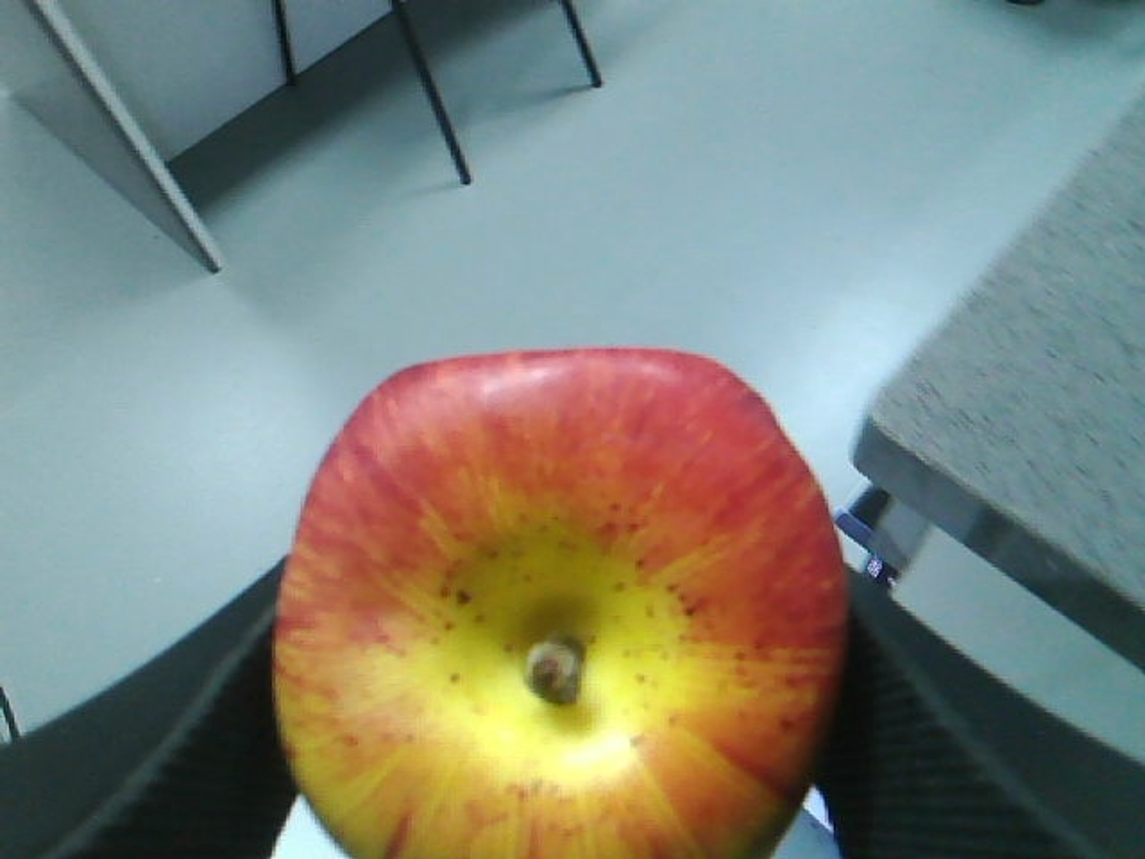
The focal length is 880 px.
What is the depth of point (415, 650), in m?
0.09
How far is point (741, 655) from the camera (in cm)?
9.4
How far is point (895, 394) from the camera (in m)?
0.36
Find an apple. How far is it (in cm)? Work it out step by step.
Position in the image: (562, 625)
Edges: (279, 603), (845, 603)
Size in pixels = 845 - 279 = 566 px
Actual size ≈ 6.1 cm
Distance = focal length · actual size / size in pixels = 880 · 6.1 / 566 = 9.5 cm
